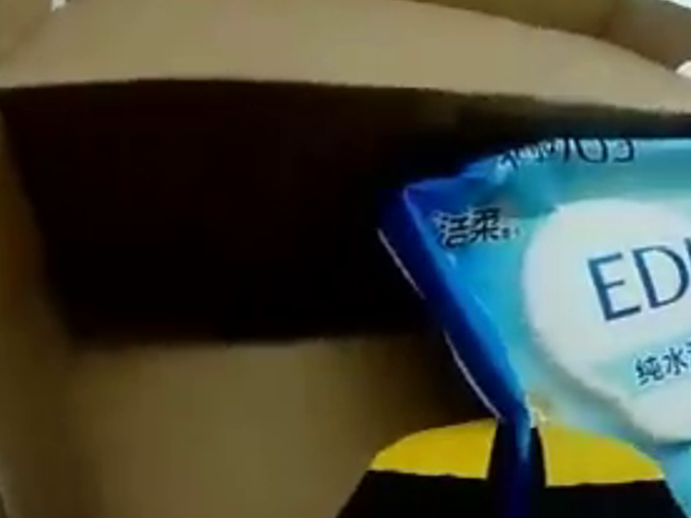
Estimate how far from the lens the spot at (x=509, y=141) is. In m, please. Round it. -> approximately 0.13 metres
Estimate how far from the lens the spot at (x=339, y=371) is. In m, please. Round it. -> approximately 0.17 metres
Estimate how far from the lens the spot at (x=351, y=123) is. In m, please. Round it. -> approximately 0.12 metres
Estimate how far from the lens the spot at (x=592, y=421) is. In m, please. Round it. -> approximately 0.11 metres
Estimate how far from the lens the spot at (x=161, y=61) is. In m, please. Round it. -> approximately 0.11 metres
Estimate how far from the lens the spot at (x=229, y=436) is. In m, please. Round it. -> approximately 0.16 metres
